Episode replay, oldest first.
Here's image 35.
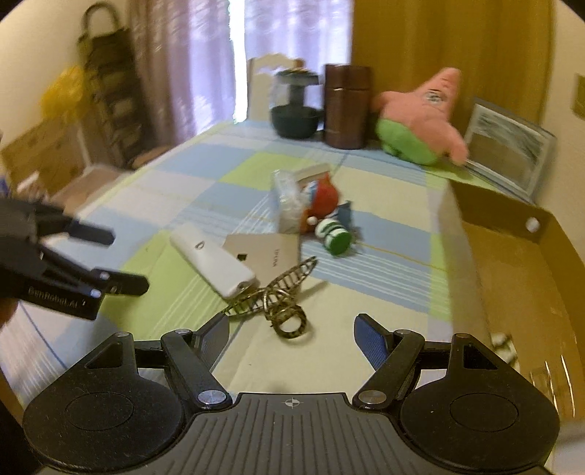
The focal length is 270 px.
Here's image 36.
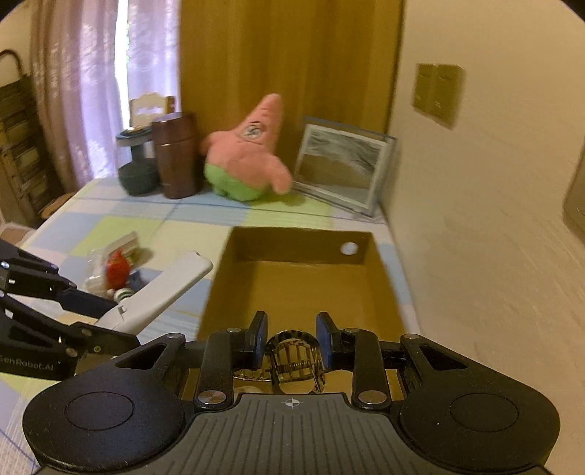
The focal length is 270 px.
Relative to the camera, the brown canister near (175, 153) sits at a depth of 21.3 inches.
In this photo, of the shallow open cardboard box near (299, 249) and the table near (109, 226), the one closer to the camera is the shallow open cardboard box.
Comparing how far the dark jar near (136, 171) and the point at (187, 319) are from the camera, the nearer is the point at (187, 319).
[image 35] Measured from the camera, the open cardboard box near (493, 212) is 13.1 inches away.
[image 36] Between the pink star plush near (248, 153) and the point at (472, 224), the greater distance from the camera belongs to the pink star plush near (248, 153).
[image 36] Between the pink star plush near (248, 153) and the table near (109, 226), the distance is 13.4 inches.
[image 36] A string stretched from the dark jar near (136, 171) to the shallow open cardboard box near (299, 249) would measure 18.3 inches.
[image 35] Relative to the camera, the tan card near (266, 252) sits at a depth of 11.9 inches.
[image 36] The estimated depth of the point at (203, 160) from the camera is 24.0 inches.
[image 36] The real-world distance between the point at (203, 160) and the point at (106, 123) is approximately 52.7 inches.
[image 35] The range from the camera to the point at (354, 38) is 18.8 inches.
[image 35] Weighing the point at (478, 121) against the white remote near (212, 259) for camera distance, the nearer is the white remote near (212, 259).
